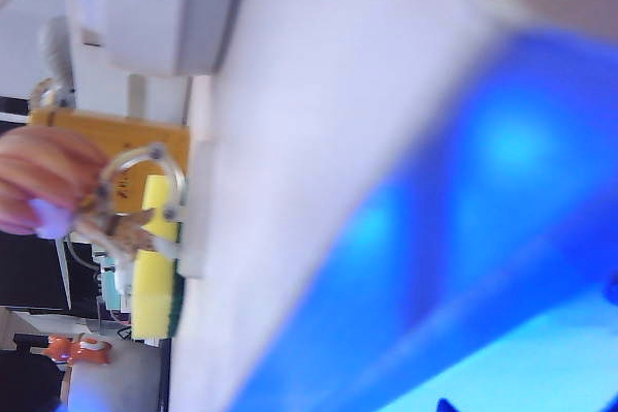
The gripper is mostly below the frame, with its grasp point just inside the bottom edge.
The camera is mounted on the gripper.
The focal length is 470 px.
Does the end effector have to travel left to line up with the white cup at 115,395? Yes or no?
yes

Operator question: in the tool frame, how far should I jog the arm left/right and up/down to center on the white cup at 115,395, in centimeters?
Go 15.1 cm left and 26.1 cm down.

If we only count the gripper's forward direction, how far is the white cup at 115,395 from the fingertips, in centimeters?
The white cup at 115,395 is 20.7 cm ahead.

